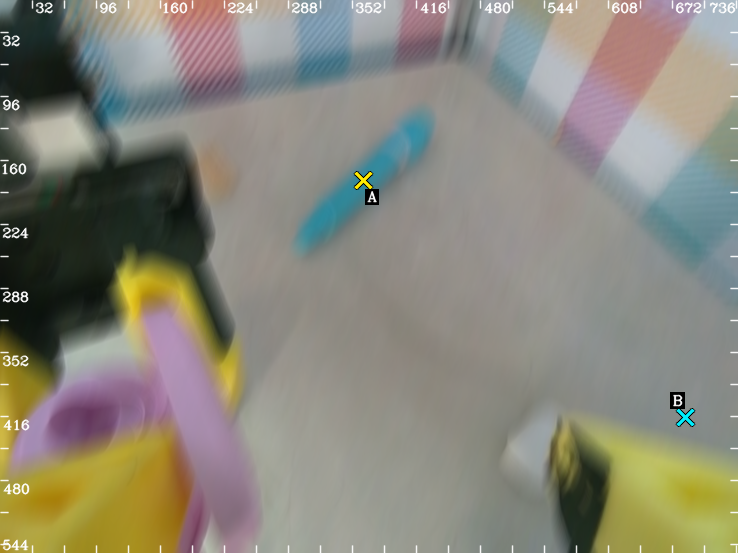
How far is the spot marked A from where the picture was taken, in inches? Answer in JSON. {"answer_in": 19.8}
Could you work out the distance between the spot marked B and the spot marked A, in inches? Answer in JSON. {"answer_in": 15.0}
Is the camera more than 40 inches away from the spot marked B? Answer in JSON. {"answer": false}
